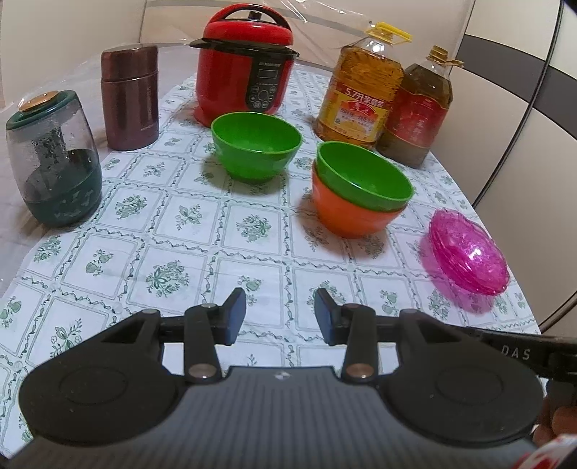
- Would you say the surface at (x=494, y=151) lies more than 800mm from where the camera is?
= Yes
- What's the extra depth of the surface at (x=371, y=44) beyond the surface at (x=137, y=223) (mm)? Just the number.
= 184
- Of the surface at (x=382, y=91) and the surface at (x=115, y=257), which is a longer way from the camera?
= surface at (x=382, y=91)
- Determine whether the surface at (x=374, y=255) is positioned farther from the camera than the surface at (x=171, y=127).
= No
- If you measured straight from the surface at (x=171, y=127) to the surface at (x=374, y=255) with a ruler, what would you get (mm)? Just the number.
= 474
